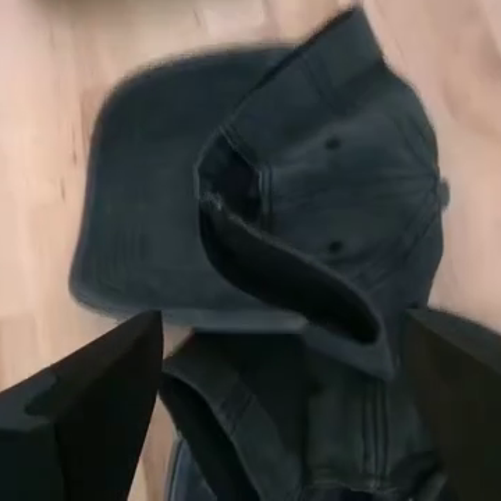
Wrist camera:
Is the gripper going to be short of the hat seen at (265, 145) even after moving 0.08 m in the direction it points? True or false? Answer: true
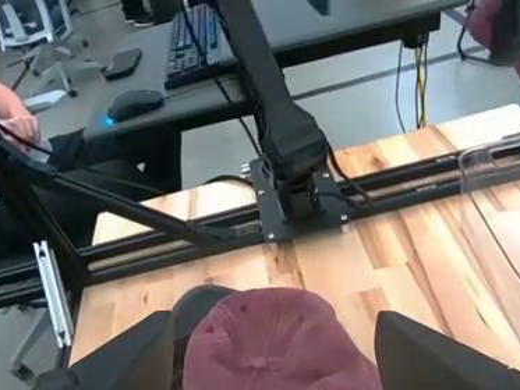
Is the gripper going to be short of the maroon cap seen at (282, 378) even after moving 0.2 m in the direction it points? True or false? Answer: true
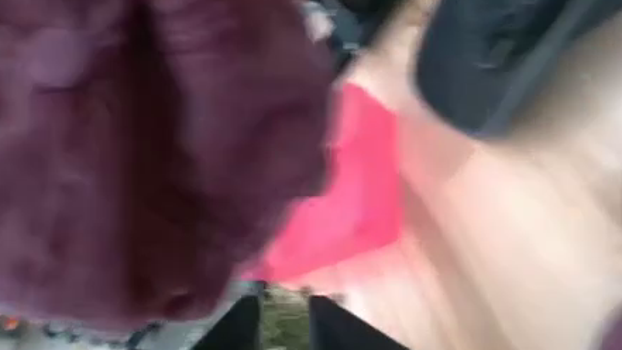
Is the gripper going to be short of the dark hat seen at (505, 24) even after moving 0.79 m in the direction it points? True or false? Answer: false
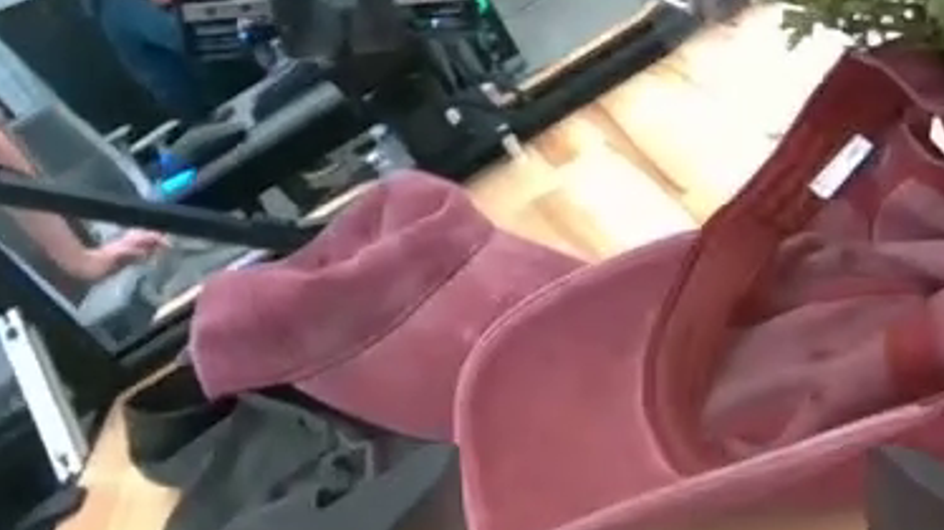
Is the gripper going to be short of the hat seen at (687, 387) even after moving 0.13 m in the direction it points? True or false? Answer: true
